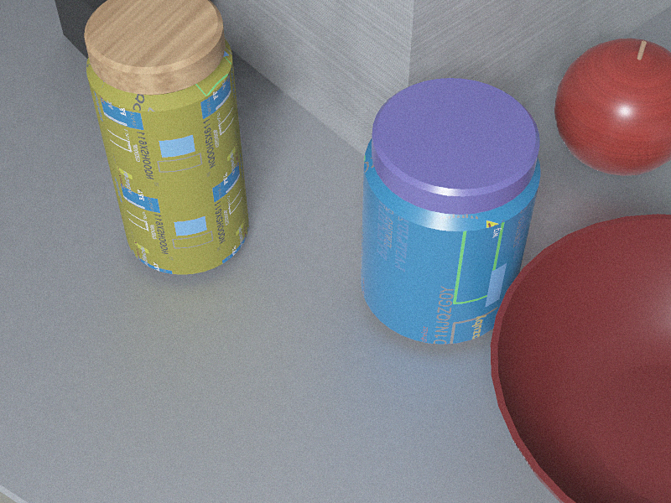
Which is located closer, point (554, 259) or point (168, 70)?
point (168, 70)

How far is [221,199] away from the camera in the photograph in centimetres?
48.8

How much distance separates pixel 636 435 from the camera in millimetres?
462

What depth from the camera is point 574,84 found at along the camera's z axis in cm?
53.5

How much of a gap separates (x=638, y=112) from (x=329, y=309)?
0.182m

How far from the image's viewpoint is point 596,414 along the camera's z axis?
469 mm

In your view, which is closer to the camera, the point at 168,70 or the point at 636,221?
the point at 168,70

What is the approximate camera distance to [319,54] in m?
0.557

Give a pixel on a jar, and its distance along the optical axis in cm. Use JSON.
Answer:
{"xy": [446, 207], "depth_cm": 42.0}

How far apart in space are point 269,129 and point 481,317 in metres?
0.182

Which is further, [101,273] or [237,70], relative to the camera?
[237,70]

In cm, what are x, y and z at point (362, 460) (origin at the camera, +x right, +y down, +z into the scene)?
(1.2, 9.2, 45.9)

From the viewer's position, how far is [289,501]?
446 mm

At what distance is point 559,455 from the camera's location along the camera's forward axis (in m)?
0.446

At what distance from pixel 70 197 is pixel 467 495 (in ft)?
0.866

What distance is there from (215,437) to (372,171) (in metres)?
0.138

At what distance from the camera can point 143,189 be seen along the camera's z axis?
471 mm

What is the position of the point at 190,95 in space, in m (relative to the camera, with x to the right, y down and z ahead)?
(-0.060, -0.065, 0.434)
